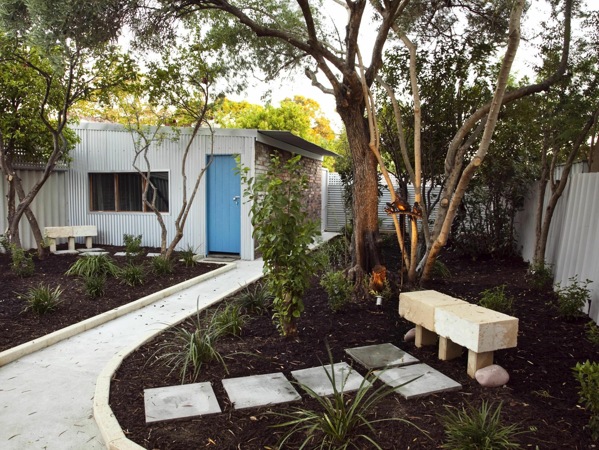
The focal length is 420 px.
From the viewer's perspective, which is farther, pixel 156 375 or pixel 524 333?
pixel 524 333

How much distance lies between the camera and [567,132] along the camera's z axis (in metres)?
5.88

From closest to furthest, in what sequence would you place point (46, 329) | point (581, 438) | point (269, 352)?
point (581, 438) < point (269, 352) < point (46, 329)

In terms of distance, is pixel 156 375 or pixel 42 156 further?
pixel 42 156

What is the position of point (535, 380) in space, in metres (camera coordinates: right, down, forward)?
(1.83, 1.20, 3.21)

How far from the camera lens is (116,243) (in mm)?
10268

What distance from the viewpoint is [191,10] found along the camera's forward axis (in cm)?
601

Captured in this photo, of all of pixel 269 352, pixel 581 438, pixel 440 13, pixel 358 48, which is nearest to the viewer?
pixel 581 438

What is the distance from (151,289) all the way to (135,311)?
848 millimetres

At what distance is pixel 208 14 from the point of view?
7514 mm

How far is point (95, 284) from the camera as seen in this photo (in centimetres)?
575

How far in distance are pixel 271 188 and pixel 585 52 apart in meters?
5.54

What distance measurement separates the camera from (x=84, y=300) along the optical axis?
5.58 meters

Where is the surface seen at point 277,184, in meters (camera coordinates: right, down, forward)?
(-0.20, -0.37, 3.75)

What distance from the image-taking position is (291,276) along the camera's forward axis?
3.84 metres

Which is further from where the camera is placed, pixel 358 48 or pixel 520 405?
pixel 358 48

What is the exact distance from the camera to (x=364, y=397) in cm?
302

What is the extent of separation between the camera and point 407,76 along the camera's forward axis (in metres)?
7.47

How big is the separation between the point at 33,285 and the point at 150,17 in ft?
13.6

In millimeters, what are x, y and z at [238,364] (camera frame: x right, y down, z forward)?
(-525, 1187, 3558)

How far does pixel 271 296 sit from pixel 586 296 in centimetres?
353

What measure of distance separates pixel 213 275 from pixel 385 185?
6.12 meters

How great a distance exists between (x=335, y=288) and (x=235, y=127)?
25801 millimetres
